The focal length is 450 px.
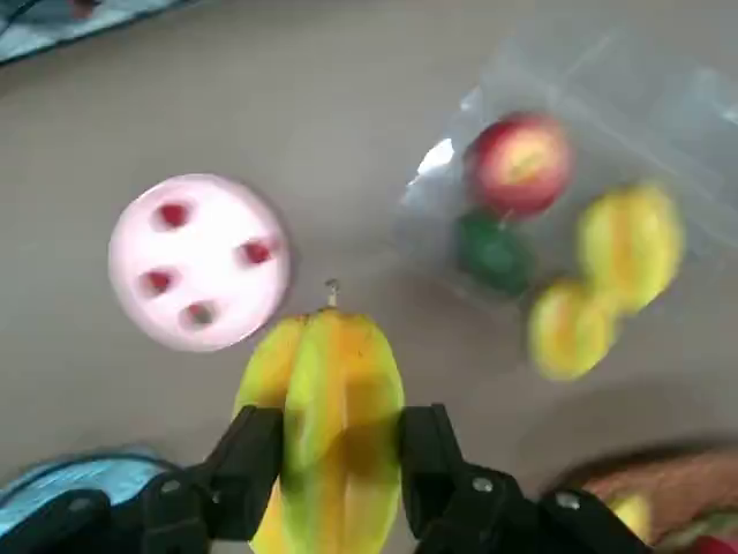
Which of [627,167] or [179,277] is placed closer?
[627,167]

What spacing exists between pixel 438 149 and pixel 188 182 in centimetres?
28.4

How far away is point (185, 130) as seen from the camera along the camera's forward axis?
1.640 feet

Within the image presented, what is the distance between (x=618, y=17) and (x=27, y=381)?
0.825 metres

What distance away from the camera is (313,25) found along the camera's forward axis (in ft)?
1.528

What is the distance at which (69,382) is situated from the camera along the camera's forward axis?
22.98 inches

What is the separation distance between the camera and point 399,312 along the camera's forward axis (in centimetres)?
53.1

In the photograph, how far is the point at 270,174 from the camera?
505 mm

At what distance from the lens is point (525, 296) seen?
1.691 feet

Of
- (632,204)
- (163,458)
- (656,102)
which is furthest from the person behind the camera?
(163,458)

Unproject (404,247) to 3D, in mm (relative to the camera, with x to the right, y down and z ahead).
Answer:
(36, -39, 513)

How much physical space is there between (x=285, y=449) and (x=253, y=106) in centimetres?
44.5

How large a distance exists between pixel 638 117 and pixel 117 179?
0.584 metres

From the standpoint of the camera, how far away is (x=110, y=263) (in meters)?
0.543

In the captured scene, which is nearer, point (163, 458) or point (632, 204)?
point (632, 204)

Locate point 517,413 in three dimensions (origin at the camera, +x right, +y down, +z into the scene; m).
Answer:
(0.179, 0.163, 0.549)

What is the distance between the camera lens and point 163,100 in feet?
1.621
